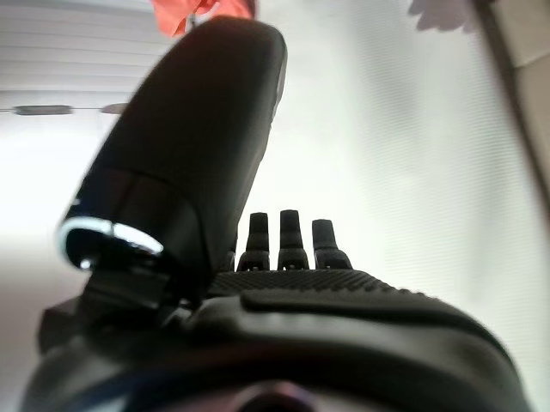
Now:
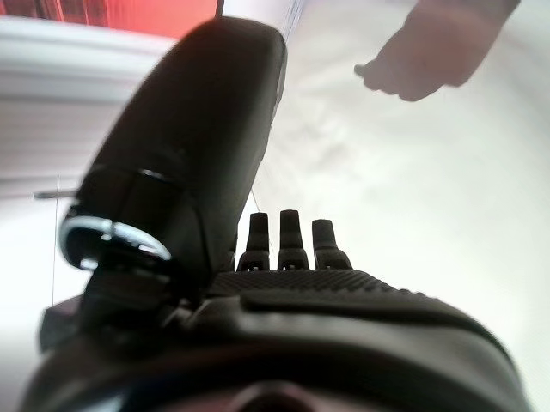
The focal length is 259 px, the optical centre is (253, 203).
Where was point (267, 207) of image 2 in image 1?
hidden
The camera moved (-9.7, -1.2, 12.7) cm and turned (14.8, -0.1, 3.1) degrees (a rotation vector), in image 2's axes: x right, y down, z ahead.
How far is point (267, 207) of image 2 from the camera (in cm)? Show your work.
Same point in image 1: hidden, so can't triangulate
Depth by eye ≈ 57.0 cm
